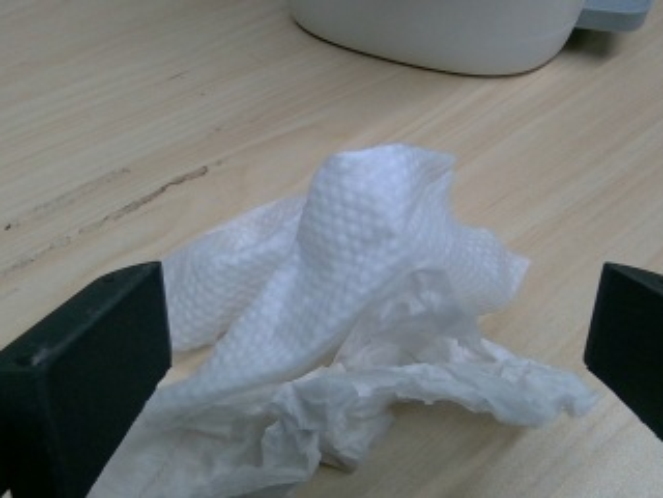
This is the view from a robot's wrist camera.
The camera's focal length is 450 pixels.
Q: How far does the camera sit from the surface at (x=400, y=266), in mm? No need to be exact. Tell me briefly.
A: Approximately 115 millimetres.
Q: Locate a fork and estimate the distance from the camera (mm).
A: I can't answer that: there isn't a fork in the photo.
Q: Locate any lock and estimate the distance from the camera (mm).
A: I can't tell, because I don't see any lock.
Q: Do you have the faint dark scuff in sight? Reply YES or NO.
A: YES
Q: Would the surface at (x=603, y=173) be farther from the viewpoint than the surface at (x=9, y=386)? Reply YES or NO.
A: YES
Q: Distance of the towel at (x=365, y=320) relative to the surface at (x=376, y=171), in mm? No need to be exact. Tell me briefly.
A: 40 millimetres
